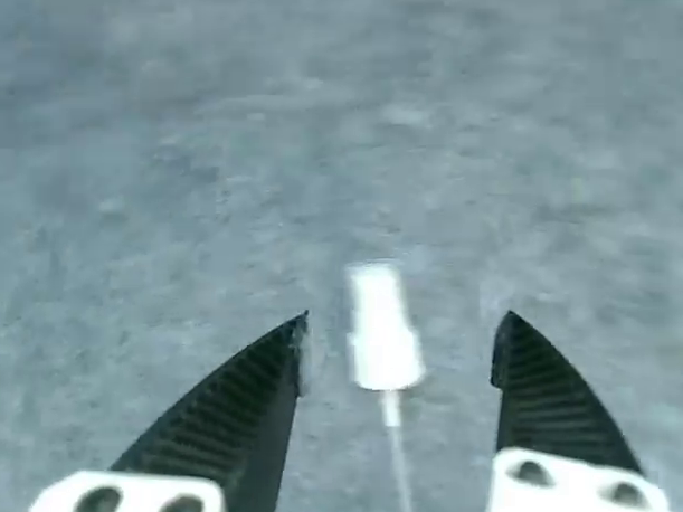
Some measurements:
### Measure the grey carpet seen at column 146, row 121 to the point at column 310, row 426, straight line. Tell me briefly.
roughly 130 millimetres

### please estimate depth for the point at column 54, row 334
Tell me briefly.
Estimated at 206 millimetres.

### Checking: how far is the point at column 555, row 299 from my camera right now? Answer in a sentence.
It's roughly 175 millimetres from the lens.

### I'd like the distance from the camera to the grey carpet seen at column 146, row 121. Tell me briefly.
178 millimetres from the camera.

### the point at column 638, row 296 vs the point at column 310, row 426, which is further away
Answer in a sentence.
The point at column 310, row 426, it's more distant.

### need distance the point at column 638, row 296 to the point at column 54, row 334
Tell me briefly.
Just about 220 millimetres.

